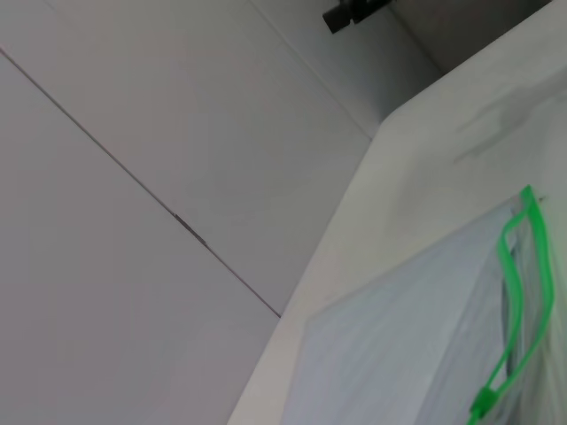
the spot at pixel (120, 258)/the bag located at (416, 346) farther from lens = spot at pixel (120, 258)
